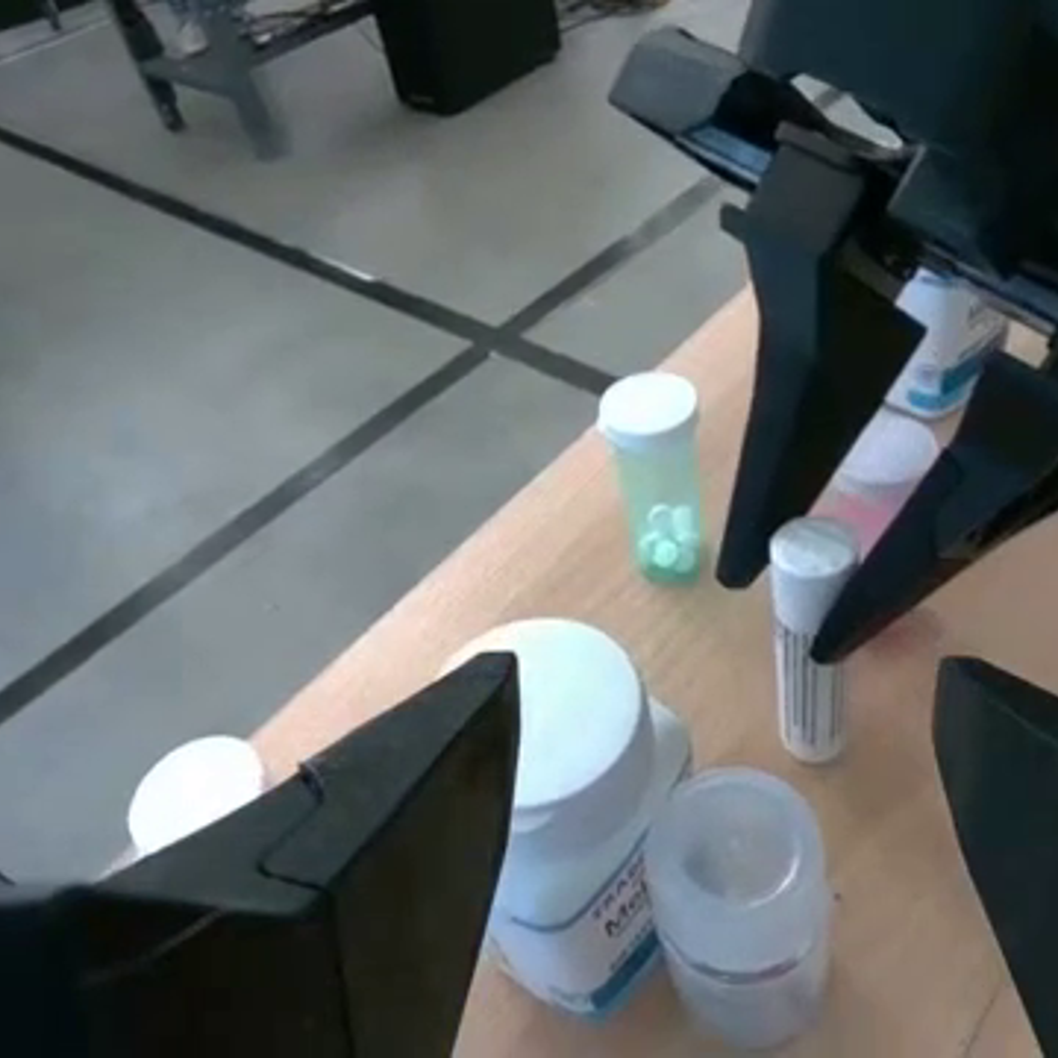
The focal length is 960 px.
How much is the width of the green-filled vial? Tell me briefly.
Something like 2.3 cm.

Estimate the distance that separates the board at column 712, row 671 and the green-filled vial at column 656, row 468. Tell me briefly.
About 5.8 cm.

